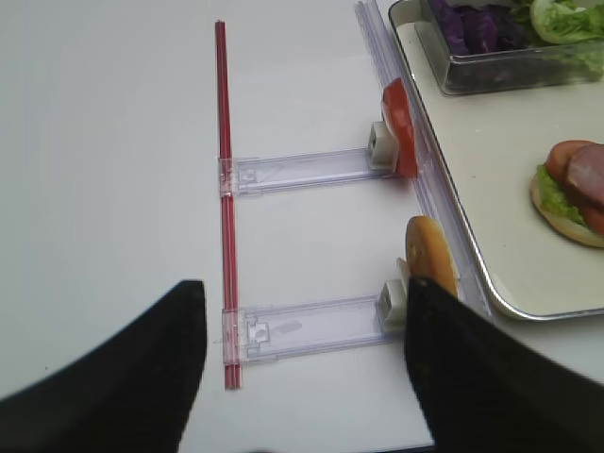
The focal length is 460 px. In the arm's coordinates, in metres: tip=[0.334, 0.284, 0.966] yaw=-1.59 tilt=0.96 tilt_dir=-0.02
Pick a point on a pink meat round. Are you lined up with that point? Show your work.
Pink meat round: pixel (586, 167)
Where the gripper would land, going straight down: (304, 432)
Gap right in the picture ≈ 0.219 m
Gap up in the picture ≈ 0.175 m
Picture right, in the arm's axes = (cos(yaw), sin(yaw)) = (cos(-1.59), sin(-1.59)) = (-0.019, -1.000)
Picture up, in the arm's axes = (-sin(yaw), cos(yaw)) = (1.000, -0.019)
Move = gap right * picture right + gap up * picture up = 0.219 * (-0.019, -1.000) + 0.175 * (1.000, -0.019) = (0.171, -0.222) m
Target = tip + move = (0.334, 0.284) + (0.171, -0.222) = (0.505, 0.062) m
Length of the move = sqrt(0.171^2 + (-0.222)^2) = 0.280 m
Lined up (within 0.02 m)? 0.280 >= 0.02, so no
